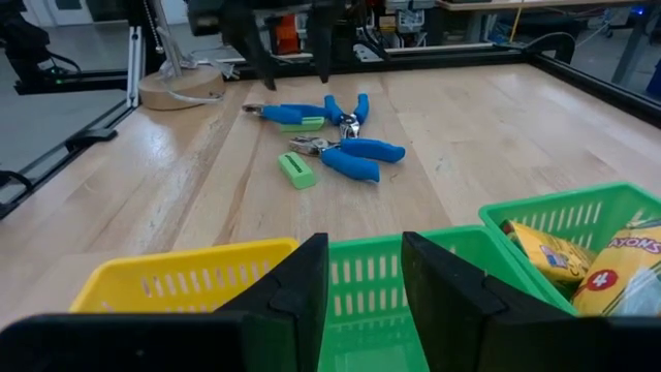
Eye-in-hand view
[request] Suppose the left side of the image were blacked out. Would the part of the yellow bin at (178, 282) be hidden?
[A] no
[B] yes
[reply] B
[request] Judged from the camera's view, is the sentence 'the eraser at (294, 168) is not on the gripper's left' false or true?
[A] true
[B] false
[reply] B
